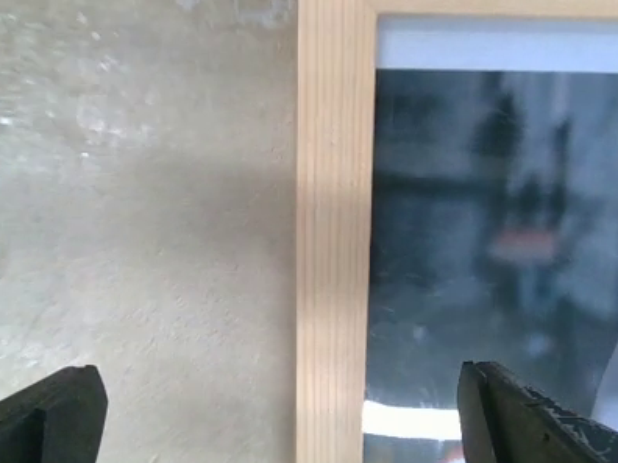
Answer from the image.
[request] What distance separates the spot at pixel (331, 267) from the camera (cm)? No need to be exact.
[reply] Its depth is about 20cm.
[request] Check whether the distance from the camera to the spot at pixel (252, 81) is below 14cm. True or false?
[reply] false
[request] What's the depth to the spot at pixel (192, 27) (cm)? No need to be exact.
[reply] It's 19cm away.
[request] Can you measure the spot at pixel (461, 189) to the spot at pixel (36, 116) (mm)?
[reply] It comes to 124mm.
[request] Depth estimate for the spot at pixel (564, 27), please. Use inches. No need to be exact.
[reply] 8in or so.
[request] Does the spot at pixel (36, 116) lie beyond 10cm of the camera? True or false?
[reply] true
